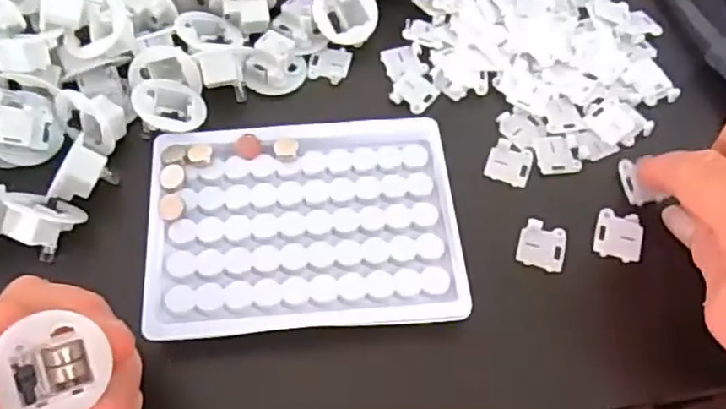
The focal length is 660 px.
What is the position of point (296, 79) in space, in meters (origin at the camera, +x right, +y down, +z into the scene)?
(-0.033, -0.063, 0.331)

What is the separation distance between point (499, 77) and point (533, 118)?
28 millimetres

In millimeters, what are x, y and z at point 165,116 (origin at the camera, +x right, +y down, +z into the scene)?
(-89, -40, 297)

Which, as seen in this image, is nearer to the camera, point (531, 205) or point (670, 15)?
point (531, 205)

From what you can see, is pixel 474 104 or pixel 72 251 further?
pixel 474 104

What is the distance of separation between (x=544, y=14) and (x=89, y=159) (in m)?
0.24

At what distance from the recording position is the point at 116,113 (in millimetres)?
298

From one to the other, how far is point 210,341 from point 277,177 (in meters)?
0.08

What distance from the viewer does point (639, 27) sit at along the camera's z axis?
13.96 inches

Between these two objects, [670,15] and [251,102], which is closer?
[251,102]

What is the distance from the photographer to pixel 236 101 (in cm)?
32.4

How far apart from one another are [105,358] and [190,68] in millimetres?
159

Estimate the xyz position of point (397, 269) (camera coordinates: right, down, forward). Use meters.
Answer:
(0.014, 0.027, 0.277)

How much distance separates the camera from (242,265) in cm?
27.5

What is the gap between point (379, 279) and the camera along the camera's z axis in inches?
10.80

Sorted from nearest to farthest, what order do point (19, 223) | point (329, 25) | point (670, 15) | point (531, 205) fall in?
point (19, 223) → point (531, 205) → point (329, 25) → point (670, 15)

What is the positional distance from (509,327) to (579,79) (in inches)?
5.41

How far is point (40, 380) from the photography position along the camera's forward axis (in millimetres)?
194

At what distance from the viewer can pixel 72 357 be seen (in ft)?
0.66

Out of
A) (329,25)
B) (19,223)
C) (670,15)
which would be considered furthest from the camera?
(670,15)

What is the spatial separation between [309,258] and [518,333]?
94 millimetres

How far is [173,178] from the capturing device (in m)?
0.29

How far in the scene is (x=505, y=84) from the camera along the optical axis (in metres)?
0.33
